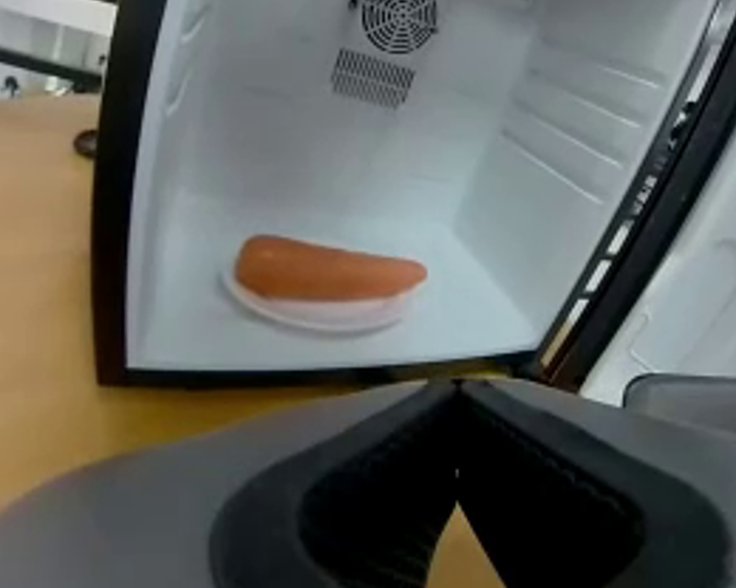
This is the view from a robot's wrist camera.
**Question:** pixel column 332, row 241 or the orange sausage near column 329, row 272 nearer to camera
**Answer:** orange sausage near column 329, row 272

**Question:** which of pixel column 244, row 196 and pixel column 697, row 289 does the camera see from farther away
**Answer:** pixel column 244, row 196

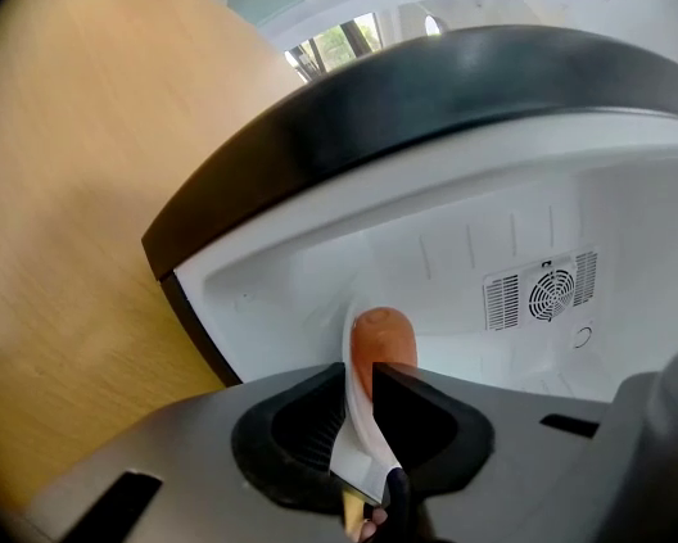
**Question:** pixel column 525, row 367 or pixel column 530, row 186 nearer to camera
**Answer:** pixel column 530, row 186

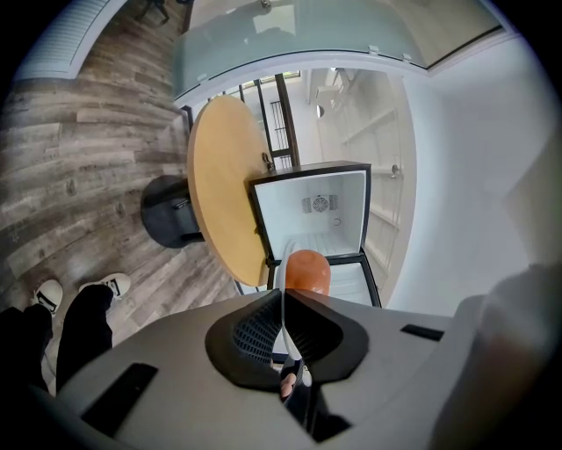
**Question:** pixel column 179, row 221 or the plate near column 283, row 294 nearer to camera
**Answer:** plate near column 283, row 294

